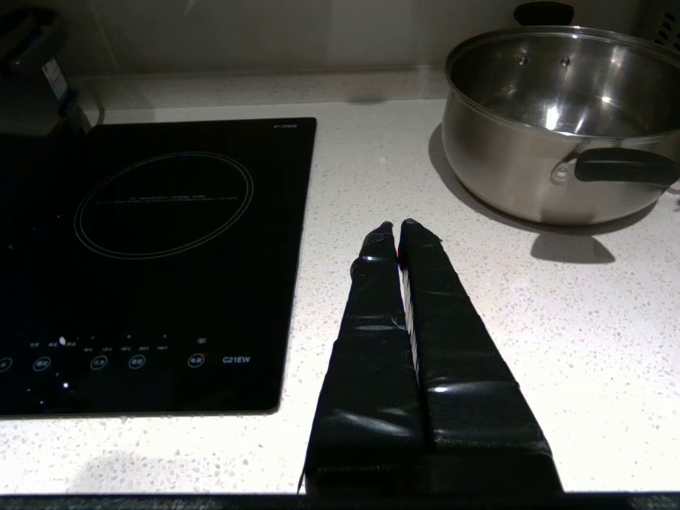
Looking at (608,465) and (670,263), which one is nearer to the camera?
(608,465)

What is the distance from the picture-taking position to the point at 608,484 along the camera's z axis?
27.4 centimetres

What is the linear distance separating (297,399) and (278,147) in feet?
1.128

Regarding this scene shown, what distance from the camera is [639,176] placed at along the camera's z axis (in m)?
0.313

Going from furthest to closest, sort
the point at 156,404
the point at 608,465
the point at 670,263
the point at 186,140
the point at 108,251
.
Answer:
the point at 186,140 > the point at 108,251 > the point at 670,263 > the point at 156,404 > the point at 608,465

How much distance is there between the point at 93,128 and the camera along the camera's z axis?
631 millimetres

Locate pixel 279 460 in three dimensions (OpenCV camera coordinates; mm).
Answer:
(-40, 137, 304)

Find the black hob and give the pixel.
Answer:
[124, 248]

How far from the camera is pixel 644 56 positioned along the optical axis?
470mm

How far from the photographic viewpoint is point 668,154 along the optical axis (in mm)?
364

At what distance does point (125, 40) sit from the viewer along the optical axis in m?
0.632

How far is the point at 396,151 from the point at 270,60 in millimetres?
233

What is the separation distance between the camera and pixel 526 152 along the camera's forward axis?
0.385 m

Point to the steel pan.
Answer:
(576,120)

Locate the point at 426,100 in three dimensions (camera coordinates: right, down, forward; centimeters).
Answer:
(12.5, -21.9, 64.5)

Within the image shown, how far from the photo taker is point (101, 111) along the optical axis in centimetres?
66.2

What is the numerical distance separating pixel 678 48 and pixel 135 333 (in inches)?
24.86

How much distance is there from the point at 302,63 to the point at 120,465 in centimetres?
53.3

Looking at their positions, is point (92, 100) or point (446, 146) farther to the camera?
point (92, 100)
